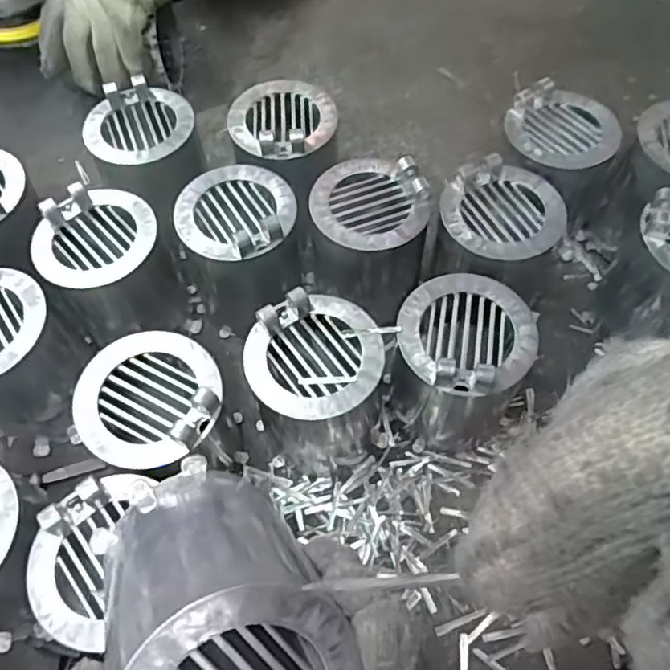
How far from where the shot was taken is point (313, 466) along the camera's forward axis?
0.445 m

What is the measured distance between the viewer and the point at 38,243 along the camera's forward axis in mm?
428

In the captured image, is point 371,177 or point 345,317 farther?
point 371,177

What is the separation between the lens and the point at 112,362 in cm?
37.6

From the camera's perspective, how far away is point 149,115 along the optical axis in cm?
49.1

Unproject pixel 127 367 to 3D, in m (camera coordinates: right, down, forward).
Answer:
(-0.130, 0.020, 0.376)

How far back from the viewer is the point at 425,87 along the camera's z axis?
658mm

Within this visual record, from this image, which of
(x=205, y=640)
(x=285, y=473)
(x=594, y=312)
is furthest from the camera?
(x=594, y=312)

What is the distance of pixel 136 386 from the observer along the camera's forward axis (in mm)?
373

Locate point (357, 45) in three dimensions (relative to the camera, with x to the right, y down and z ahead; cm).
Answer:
(2.7, -33.7, 70.2)

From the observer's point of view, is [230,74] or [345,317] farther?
[230,74]

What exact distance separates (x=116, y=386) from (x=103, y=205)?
0.500 ft

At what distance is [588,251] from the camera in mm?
551

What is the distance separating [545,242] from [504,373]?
0.111 m

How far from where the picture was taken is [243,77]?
2.228ft

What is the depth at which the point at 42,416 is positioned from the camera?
0.448 metres

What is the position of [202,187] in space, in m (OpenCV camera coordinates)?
(-0.098, -0.110, 0.449)

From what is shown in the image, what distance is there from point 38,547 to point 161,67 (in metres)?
0.472

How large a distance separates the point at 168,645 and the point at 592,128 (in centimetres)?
45.9

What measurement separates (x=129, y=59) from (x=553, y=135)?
0.401 metres

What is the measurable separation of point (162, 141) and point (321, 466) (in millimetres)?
281

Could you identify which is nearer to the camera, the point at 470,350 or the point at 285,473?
the point at 470,350

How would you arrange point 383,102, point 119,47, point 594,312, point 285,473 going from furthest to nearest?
point 383,102 > point 119,47 > point 594,312 > point 285,473
